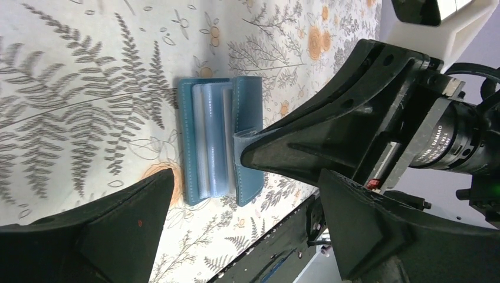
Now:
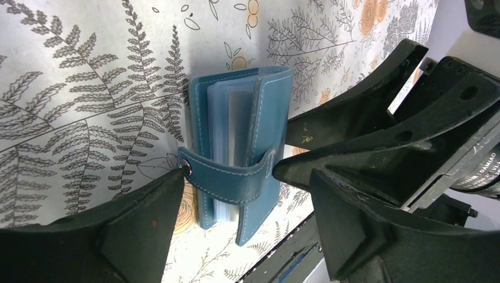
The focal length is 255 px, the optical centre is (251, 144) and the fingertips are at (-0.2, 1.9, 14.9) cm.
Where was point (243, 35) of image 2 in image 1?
[208, 52]
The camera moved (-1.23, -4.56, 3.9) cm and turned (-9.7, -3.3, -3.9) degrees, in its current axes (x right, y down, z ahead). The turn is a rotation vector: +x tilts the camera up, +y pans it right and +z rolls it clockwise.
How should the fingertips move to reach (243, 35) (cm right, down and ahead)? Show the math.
Same point in image 1: (208, 52)
Lens distortion: small
Without the rotation = (208, 52) rotated by (9.7, 3.3, 3.9) degrees = (228, -2)
Parallax in y = -2 − 35 = -37 px
Pixels from centre = -2 − 144 = -146 px
Depth = (focal length × move down − pixels from centre × move ahead) ÷ parallax = (255 × (-4.56) − (-146) × 3.9) ÷ (-37) = (-1162.8 − (-569.4)) ÷ (-37) = -593.4 ÷ (-37) = 16.0 cm
Right of the camera = (x − centre x) × depth ÷ focal length = (243 − 251) × 16.0 ÷ 255 = -0.5 cm
Down from the camera = (y − centre y) × depth ÷ focal length = (35 − 144) × 16.0 ÷ 255 = -6.8 cm
From the fingertips = (right, down, depth) − fingertips = (-0.5, -6.8, 16.0) − (-0.2, 1.9, 14.9) = (-0.3, -8.7, 1.1) cm
If I closed now, would that point be between the fingertips? no
